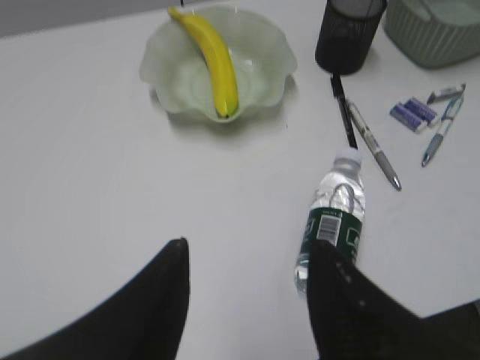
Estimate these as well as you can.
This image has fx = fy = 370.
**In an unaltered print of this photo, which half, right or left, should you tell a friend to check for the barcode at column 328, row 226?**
Right.

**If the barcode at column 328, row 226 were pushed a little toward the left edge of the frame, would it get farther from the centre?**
No.

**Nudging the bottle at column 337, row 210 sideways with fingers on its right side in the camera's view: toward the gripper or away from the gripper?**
Toward the gripper.

